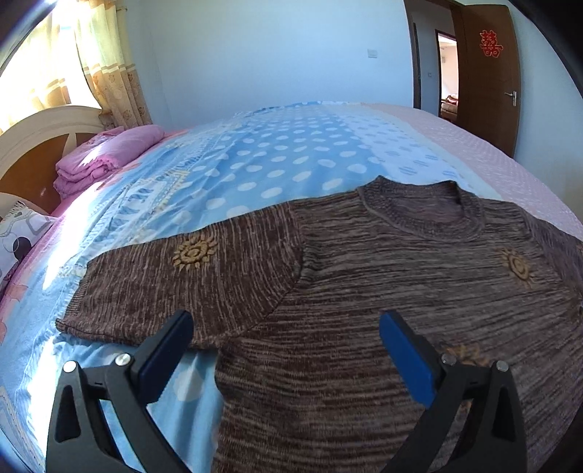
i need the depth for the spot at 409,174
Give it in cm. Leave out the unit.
29.7
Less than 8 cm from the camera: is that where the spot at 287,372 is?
no
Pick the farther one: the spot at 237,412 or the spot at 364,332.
spot at 364,332
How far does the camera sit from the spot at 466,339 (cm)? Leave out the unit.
11.2
